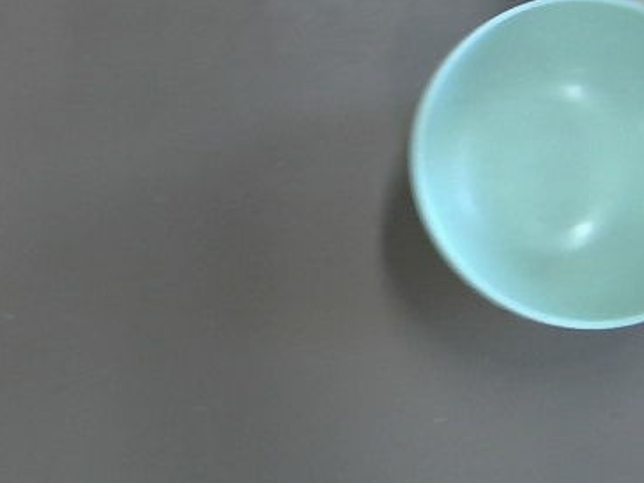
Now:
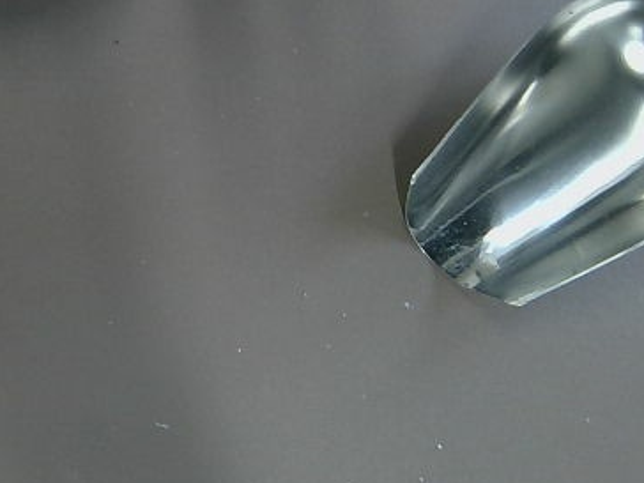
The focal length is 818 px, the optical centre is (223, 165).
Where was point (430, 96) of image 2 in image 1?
out of view
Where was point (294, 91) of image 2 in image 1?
out of view
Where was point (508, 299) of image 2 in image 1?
out of view
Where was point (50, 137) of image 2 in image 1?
out of view
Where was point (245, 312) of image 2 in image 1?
out of view
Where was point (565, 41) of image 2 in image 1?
out of view
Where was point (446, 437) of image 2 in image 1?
out of view
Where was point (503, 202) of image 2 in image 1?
out of view
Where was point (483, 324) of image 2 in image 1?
out of view
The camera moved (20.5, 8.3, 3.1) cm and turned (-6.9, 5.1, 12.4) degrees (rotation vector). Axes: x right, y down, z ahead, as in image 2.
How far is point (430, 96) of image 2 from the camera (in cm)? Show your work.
Match in image 1: out of view, so can't triangulate
Estimated depth ≈ 35.3 cm
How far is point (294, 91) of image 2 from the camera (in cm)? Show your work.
Match in image 1: out of view, so can't triangulate
Estimated depth ≈ 35.4 cm
